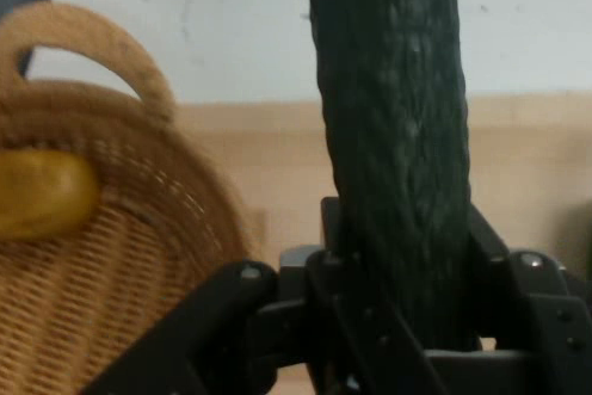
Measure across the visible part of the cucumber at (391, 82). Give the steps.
True size ≈ 2.9 cm
Endpoints: (319, 87), (463, 78)
Apparent size = sqrt((463 - 319)^2 + (87 - 78)^2) = 144 px
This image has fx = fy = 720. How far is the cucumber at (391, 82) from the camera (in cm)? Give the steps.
Distance = focal length * true size / apparent size = 720 * 2.9 / 144 = 14.5 cm
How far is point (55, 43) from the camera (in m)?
0.35
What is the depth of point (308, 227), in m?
0.41
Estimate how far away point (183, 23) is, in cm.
48.0
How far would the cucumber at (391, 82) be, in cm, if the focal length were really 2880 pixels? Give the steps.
Distance = focal length * true size / apparent size = 2880 * 2.9 / 144 = 58.0 cm
